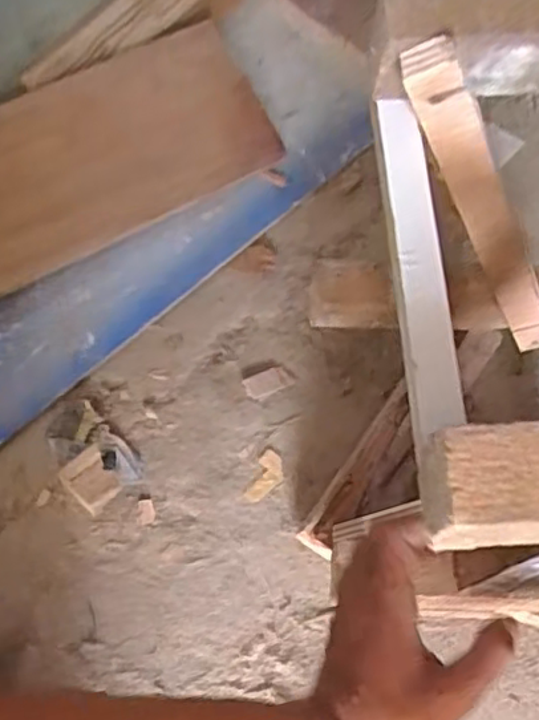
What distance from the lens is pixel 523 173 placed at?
818 mm

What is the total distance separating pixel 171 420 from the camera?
645 millimetres

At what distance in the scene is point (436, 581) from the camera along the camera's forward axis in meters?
0.52

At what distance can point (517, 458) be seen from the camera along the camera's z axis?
0.959 feet

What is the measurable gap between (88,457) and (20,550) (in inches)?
3.64

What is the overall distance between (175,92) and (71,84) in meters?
0.09

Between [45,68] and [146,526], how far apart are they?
1.423 ft

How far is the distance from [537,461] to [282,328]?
0.43 m

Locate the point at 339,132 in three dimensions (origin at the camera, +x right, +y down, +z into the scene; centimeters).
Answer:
(6.5, -21.5, 79.8)

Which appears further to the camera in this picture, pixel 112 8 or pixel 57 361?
pixel 112 8

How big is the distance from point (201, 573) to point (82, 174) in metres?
0.36

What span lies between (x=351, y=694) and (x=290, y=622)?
21.8 cm

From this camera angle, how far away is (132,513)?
605 mm

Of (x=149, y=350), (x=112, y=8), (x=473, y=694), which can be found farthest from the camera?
(x=112, y=8)

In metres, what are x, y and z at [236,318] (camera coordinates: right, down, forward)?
(-0.032, -0.032, 0.701)

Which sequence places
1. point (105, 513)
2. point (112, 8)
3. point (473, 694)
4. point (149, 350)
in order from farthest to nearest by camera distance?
point (112, 8) → point (149, 350) → point (105, 513) → point (473, 694)

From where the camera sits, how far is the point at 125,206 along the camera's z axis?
2.280ft

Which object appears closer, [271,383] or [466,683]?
[466,683]

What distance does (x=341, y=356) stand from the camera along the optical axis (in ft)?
2.27

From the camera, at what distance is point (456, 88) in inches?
15.73

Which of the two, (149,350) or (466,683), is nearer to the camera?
(466,683)

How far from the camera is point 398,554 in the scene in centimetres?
39.7

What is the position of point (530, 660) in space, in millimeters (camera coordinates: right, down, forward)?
(207, 242, 587)
